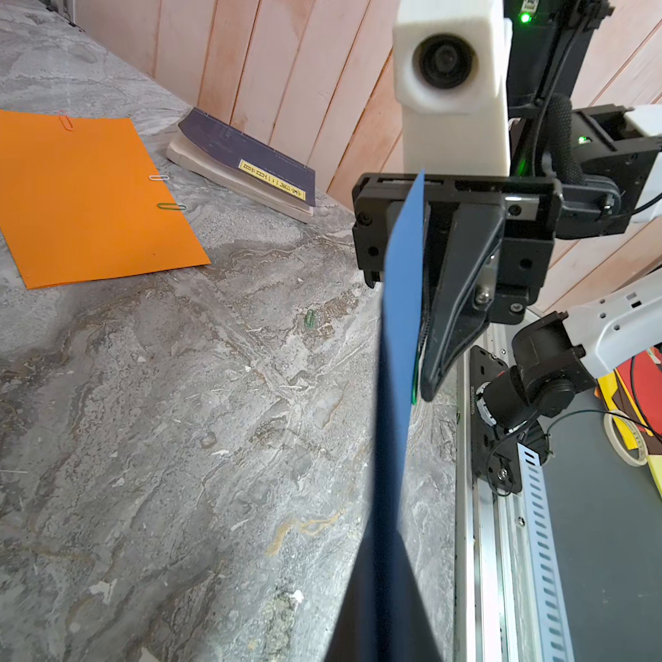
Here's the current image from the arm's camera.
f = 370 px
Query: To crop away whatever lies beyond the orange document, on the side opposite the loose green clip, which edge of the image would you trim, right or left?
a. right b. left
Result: b. left
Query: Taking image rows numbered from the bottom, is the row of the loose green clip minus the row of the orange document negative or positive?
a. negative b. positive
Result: a. negative
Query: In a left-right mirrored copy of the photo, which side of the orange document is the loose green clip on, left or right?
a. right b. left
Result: b. left
